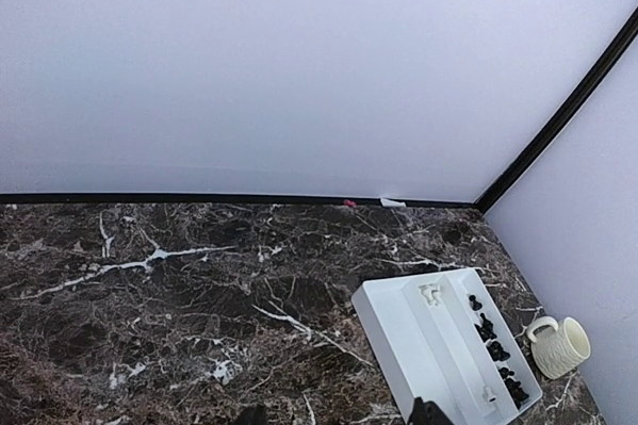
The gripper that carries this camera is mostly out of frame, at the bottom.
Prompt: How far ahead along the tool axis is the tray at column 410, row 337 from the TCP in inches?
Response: 13.1 inches

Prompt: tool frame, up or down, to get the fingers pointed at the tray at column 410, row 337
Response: down

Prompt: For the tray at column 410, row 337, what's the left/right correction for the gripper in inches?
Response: right: 4.3 inches

